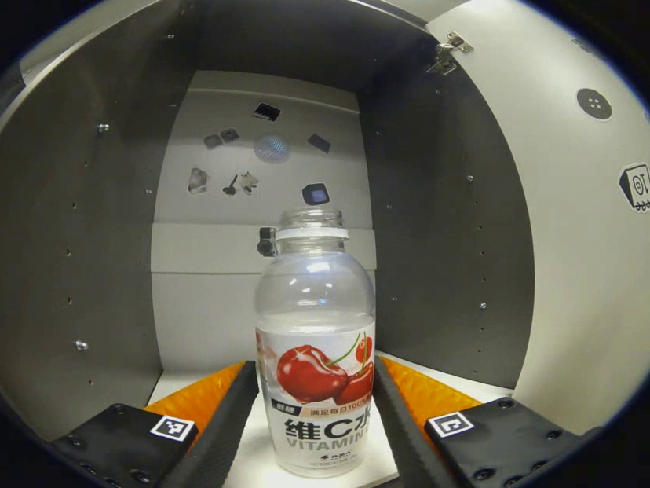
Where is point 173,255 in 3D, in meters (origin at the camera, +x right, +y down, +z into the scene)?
(-0.199, 0.017, 0.289)

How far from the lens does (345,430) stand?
0.323 ft

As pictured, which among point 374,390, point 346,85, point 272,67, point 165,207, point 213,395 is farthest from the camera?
point 346,85

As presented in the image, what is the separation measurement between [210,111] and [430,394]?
0.488 m

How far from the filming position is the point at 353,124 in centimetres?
46.3

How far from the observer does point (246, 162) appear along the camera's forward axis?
361 mm

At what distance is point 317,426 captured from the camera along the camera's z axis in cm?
9.5

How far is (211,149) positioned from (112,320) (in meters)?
0.310

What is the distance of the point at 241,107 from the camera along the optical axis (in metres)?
0.368

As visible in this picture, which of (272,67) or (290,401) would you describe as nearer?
(290,401)

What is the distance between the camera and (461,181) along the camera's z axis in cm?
25.8

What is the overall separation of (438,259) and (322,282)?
23.2 cm

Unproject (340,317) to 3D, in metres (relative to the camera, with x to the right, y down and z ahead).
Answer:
(0.007, 0.037, 0.107)

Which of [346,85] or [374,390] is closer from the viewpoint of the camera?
[374,390]

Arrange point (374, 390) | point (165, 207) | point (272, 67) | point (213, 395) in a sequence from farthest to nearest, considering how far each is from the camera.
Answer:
point (272, 67) → point (165, 207) → point (374, 390) → point (213, 395)

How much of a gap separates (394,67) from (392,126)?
0.143 meters

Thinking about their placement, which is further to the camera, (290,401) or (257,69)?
(257,69)

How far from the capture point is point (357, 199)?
43.5 cm

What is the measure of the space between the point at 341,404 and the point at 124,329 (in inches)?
8.31

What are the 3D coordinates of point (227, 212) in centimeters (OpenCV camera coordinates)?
(-13.9, -5.2, 33.7)

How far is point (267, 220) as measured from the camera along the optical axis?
0.361 metres

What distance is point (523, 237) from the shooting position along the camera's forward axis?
0.185m

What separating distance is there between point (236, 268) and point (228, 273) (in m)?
0.014
